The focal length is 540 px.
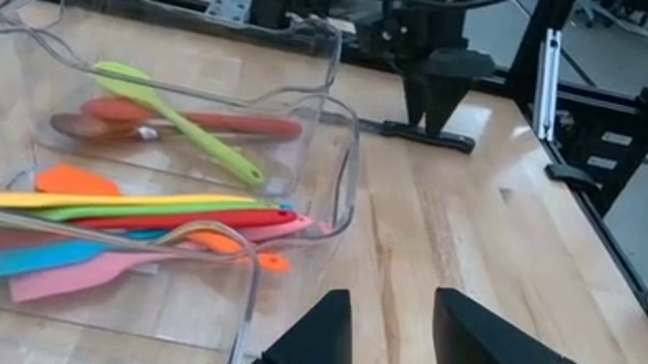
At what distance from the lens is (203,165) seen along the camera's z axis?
1.551 ft

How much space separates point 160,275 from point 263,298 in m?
0.070

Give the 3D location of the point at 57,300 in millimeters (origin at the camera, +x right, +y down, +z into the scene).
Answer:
(-160, 71, 323)

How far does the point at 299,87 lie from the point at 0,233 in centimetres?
39.1

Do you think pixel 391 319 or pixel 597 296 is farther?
pixel 597 296

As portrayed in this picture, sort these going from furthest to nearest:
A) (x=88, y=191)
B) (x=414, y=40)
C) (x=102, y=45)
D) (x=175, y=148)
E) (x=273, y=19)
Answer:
(x=273, y=19), (x=102, y=45), (x=414, y=40), (x=175, y=148), (x=88, y=191)

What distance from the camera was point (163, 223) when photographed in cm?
37.1

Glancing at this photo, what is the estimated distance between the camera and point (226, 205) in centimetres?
39.4

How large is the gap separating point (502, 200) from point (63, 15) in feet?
1.857

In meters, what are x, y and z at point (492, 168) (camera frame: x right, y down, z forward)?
(0.185, -0.014, 0.587)

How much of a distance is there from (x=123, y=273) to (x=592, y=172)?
731mm

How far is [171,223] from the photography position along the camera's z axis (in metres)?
0.373

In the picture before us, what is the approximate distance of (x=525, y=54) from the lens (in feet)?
2.448

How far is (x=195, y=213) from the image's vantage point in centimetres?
37.9

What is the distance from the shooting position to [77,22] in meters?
0.674

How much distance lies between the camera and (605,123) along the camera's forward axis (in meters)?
0.794

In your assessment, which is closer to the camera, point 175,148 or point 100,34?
point 175,148

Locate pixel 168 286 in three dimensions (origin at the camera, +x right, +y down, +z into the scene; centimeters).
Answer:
(-10.1, 6.9, 35.0)

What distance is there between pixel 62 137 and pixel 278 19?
1.164 ft

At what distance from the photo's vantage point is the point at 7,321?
0.303m

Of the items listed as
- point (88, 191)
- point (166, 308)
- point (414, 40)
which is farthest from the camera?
point (414, 40)

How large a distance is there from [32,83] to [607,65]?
4273 mm
